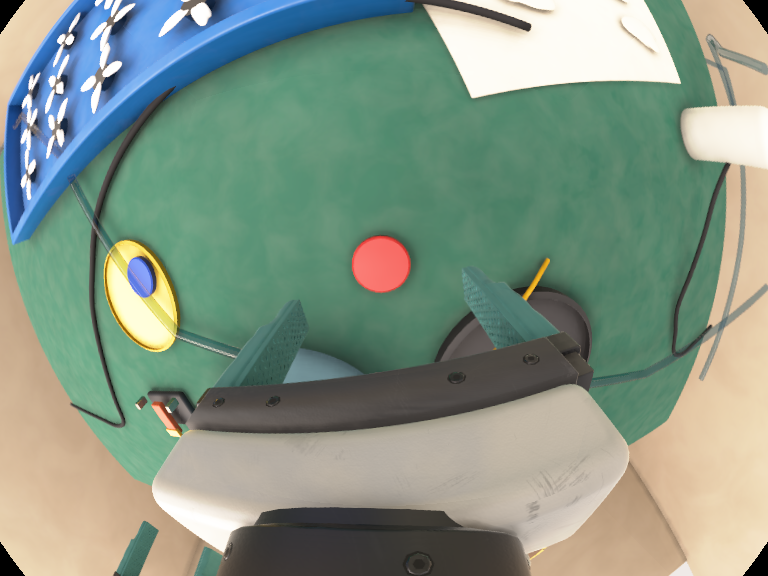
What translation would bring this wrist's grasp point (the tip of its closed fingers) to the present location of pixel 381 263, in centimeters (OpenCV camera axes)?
(-0.1, -3.3, 9.4)

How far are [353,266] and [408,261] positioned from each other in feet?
0.184

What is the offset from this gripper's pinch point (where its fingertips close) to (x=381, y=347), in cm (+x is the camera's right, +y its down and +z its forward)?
(-0.2, 6.3, 14.0)

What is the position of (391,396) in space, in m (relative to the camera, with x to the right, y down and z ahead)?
(0.002, 0.027, 0.064)

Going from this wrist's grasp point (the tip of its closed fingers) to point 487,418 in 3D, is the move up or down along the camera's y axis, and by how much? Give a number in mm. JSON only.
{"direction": "down", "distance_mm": 19}

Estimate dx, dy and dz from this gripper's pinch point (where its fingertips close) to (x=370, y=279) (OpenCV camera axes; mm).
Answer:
(-13, -17, 100)

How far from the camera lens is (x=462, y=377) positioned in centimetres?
6.5

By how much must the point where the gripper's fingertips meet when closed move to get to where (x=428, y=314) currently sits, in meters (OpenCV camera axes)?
(0.052, 0.022, 0.125)

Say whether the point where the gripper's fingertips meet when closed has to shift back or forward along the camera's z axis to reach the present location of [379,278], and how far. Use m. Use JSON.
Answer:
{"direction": "forward", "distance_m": 0.100}

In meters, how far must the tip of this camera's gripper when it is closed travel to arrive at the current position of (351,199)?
0.130

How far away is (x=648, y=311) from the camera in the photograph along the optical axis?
0.314m

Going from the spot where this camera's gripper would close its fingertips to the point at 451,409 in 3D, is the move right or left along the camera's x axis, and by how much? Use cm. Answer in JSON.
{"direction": "right", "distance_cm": 1.6}

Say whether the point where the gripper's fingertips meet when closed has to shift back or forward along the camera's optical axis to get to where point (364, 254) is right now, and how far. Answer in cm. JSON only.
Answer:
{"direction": "forward", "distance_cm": 9.1}

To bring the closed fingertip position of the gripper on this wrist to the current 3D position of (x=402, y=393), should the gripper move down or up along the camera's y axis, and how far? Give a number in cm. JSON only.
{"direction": "down", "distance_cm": 1.8}

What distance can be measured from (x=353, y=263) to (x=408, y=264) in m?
0.056

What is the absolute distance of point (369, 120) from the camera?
0.781ft

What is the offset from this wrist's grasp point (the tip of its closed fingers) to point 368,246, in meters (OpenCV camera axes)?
(-0.014, -0.049, 0.088)

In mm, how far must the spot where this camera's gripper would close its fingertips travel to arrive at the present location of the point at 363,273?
102

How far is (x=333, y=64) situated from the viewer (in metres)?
0.215

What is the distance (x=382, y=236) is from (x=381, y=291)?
5.8 cm
